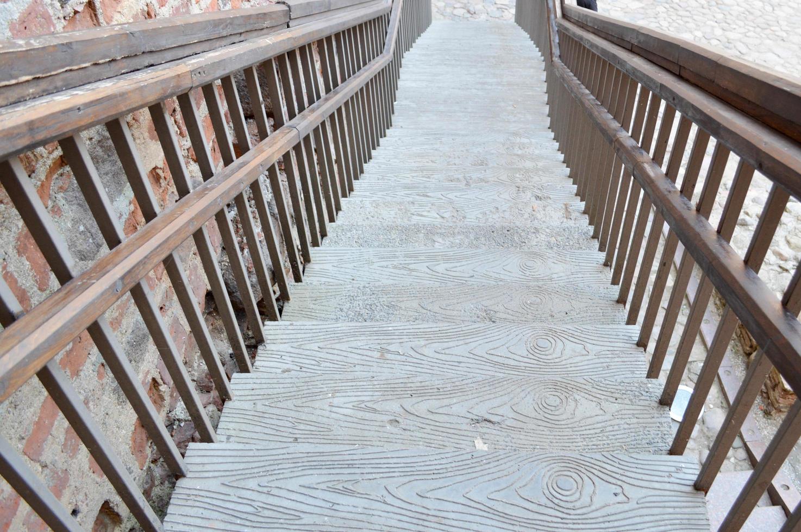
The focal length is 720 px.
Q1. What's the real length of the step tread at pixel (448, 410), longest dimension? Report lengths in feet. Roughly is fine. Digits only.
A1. 4

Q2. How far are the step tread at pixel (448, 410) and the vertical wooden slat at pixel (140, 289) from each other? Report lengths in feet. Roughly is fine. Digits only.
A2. 3

